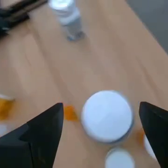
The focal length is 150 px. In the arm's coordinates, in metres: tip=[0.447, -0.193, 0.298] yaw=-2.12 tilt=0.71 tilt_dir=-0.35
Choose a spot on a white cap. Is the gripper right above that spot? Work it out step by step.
White cap: at (107, 116)
Where the gripper would land: (109, 121)
Gap right in the image ≈ -0.001 m
Gap up in the image ≈ 0.006 m
Image right, in the arm's axes = (cos(yaw), sin(yaw)) = (cos(-2.12), sin(-2.12)) = (-0.522, -0.853)
Image up, in the arm's axes = (-sin(yaw), cos(yaw)) = (0.853, -0.522)
Move = gap right · image right + gap up · image up = -0.001 · (-0.522, -0.853) + 0.006 · (0.853, -0.522) = (0.006, -0.002) m
Goal = tip + move = (0.447, -0.193) + (0.006, -0.002) = (0.453, -0.195) m
Distance to move = √(0.006² + (-0.002)²) = 0.006 m
Lined up (within 0.02 m)? 0.006 < 0.02, so yes
